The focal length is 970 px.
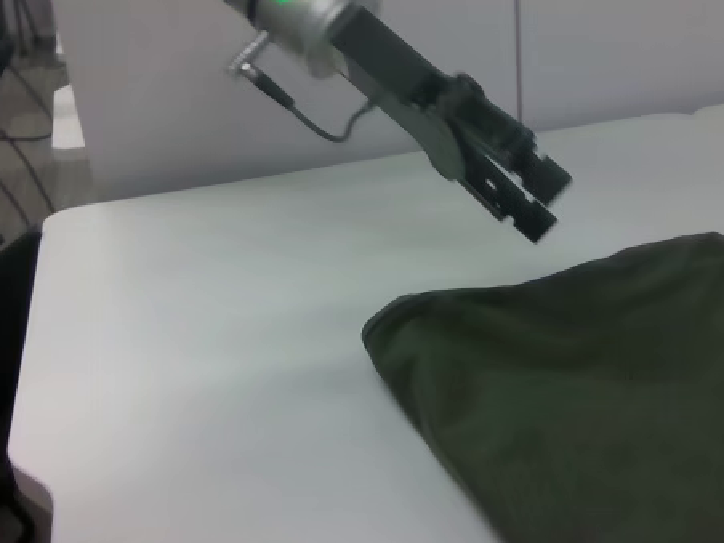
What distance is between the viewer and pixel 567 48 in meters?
0.886

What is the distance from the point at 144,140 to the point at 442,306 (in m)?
0.385

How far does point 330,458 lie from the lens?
466mm

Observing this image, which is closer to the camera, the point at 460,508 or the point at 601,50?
the point at 460,508

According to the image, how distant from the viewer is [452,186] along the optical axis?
795mm

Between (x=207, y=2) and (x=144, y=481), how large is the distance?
47.8 cm

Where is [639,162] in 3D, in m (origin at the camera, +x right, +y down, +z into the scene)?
(0.230, -0.090, 0.800)

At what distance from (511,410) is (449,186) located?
13.52 inches

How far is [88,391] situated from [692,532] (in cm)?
32.9

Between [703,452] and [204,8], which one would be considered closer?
[703,452]

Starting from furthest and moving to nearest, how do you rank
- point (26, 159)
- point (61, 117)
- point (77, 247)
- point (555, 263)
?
point (26, 159) > point (61, 117) > point (77, 247) > point (555, 263)

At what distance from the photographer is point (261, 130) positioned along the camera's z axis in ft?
2.857

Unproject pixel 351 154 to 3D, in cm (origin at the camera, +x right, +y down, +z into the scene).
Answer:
(-0.9, -10.7, 89.3)

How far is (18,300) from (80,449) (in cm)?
29.7

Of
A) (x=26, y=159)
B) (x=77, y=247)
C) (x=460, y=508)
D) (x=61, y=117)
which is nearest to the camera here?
(x=460, y=508)

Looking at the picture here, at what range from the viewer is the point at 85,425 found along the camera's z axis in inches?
20.30

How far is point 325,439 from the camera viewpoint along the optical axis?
18.91 inches

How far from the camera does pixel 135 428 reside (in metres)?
0.507

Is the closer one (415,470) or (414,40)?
(415,470)

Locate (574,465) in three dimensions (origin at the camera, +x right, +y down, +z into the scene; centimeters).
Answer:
(9.7, 8.8, 43.7)

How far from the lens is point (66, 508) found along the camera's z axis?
453 millimetres

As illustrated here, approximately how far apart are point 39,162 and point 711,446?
1.651 meters

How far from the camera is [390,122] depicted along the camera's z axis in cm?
88.8
